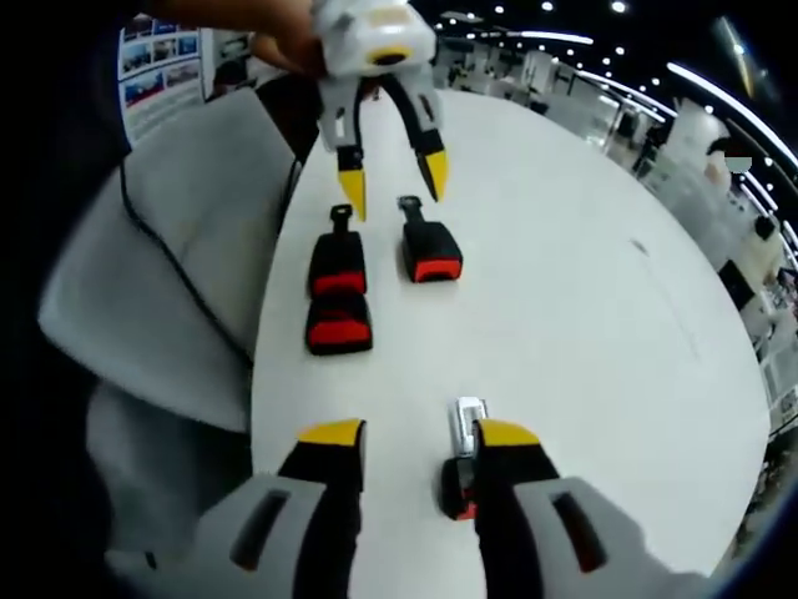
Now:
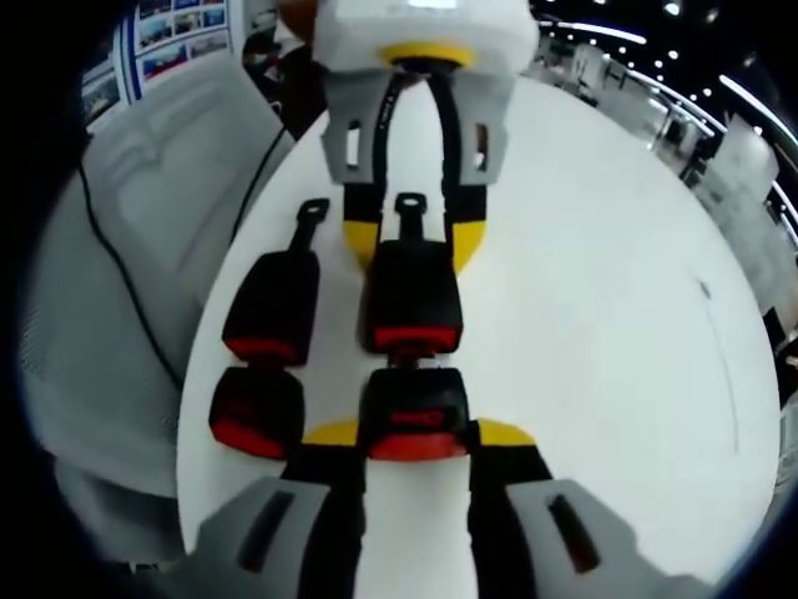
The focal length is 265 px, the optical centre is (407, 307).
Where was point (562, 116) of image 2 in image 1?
[512, 125]
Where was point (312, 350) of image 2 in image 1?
[368, 287]
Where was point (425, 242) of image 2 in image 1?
[427, 222]
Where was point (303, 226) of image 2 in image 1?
[338, 219]
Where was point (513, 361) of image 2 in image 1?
[493, 283]
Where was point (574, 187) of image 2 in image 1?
[521, 182]
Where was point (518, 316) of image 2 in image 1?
[491, 260]
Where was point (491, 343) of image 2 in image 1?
[478, 274]
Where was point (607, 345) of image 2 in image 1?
[555, 274]
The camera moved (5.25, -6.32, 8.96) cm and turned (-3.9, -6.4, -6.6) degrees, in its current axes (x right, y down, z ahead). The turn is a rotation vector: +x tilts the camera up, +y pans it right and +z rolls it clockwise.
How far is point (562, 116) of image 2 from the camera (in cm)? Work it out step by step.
Same point in image 1: (512, 125)
Lens distortion: too large to triangulate
Depth by eye ≈ 50.3 cm
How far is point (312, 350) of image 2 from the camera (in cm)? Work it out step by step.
Same point in image 1: (368, 287)
Lens distortion: small
Corrected for the turn = (368, 287) rotated by (3.9, 6.4, 6.6) degrees = (401, 266)
Shift in x = 401 - 312 = 89 px
Pixels from centre = 401 - 407 = -6 px
Depth = (focal length * move right - pixels from centre * move ahead) / shift = (265 * 5.25 - (-6) * 8.96) / 89 = (1391.25 - (-53.76)) / 89 = 1445.01 / 89 = 16.2 cm
